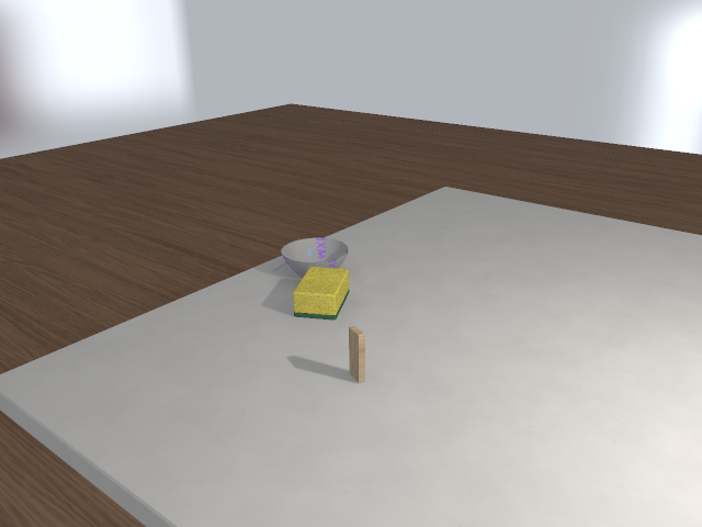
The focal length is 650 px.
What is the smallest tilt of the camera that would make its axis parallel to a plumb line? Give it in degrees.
around 67°

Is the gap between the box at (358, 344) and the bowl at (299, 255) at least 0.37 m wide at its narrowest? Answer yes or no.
no

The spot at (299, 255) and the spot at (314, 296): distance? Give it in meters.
around 0.19 m

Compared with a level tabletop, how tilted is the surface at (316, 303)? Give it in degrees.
around 90°

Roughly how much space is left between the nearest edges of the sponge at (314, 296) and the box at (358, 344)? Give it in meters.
around 0.13 m

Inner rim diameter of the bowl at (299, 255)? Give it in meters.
around 0.10 m

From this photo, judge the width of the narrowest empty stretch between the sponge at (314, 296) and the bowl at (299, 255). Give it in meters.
around 0.01 m

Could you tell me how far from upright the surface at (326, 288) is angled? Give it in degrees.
around 90°

